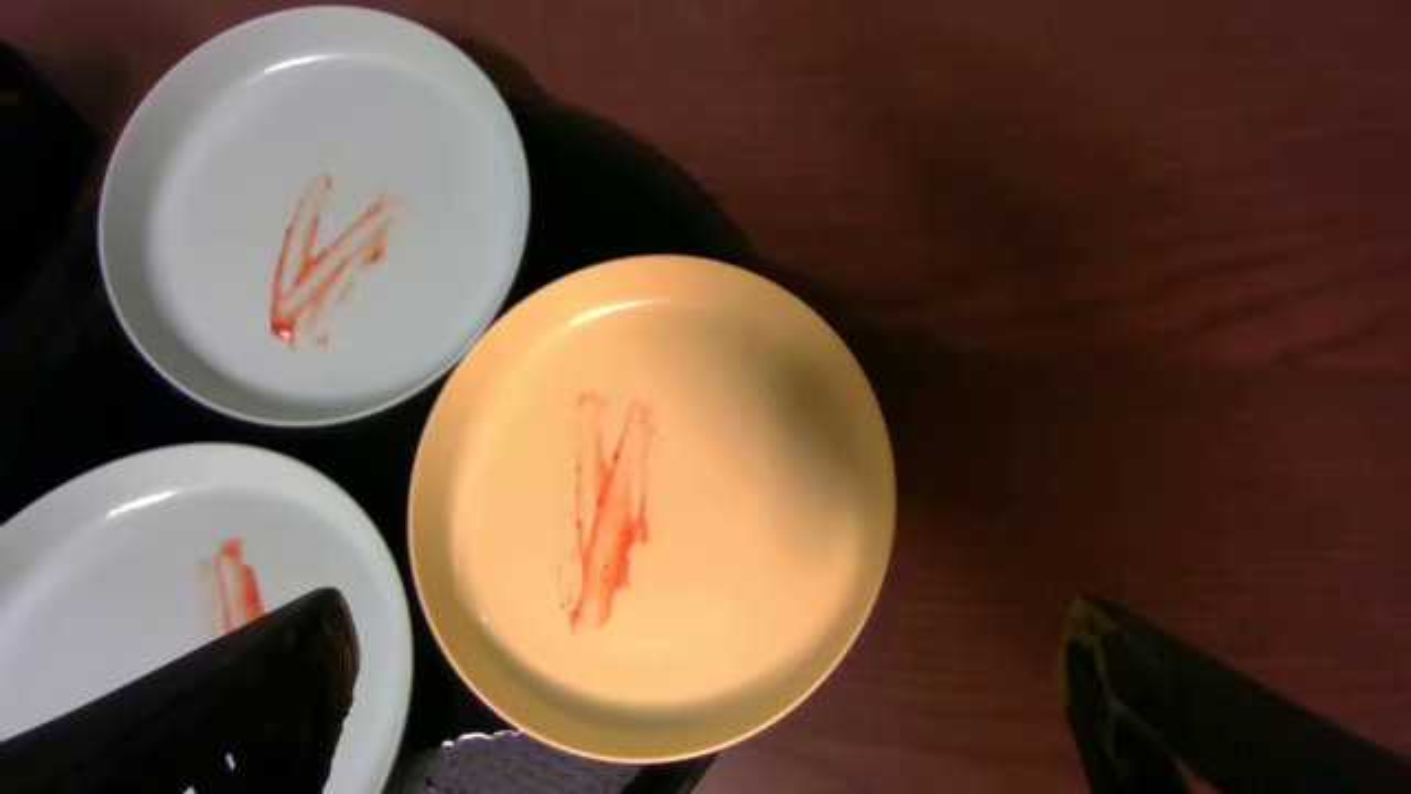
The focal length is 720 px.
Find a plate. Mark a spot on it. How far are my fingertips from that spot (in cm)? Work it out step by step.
Where the fingertips would meet: at (697, 656), depth ≈ 9.5 cm
Plate: at (316, 206), depth ≈ 31.5 cm
Ahead = object depth - fingertip depth = 31.5 - 9.5 = 22.0 cm
Right of the fingertips ≈ -16.9 cm
Down from the fingertips ≈ -11.8 cm
Straight-line distance = √(ahead² + right² + down²) = √(22.0² + (-16.9)² + (-11.8)²) = 30.1 cm
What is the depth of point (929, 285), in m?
0.313
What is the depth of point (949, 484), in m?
0.290
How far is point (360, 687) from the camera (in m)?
0.269
